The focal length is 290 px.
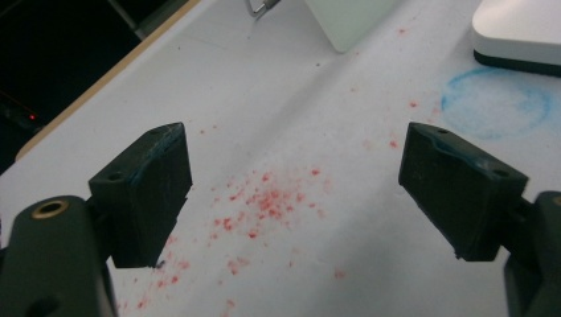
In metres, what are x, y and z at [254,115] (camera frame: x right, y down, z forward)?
(-0.020, -0.033, 0.219)

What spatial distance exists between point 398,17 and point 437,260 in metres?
0.18

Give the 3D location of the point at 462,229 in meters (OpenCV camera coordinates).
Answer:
(0.049, 0.019, 0.076)

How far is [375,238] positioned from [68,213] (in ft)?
0.39

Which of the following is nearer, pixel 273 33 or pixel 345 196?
pixel 345 196

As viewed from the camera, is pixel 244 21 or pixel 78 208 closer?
pixel 78 208

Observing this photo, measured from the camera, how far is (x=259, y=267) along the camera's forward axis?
0.15m

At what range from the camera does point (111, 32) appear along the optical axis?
1.44m

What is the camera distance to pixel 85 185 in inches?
10.30

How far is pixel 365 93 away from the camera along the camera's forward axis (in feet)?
0.61

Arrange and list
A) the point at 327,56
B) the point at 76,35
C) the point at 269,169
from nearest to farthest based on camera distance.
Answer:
the point at 269,169
the point at 327,56
the point at 76,35

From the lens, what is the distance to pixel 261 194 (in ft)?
0.57

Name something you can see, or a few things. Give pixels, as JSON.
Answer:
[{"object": "faint blue ring", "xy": [496, 102]}]

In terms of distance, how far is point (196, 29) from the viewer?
0.36 m

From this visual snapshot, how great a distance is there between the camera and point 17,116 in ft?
4.83

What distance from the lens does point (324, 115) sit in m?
0.19

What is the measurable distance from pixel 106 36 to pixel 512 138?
5.739ft

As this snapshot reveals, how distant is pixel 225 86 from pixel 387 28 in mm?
140
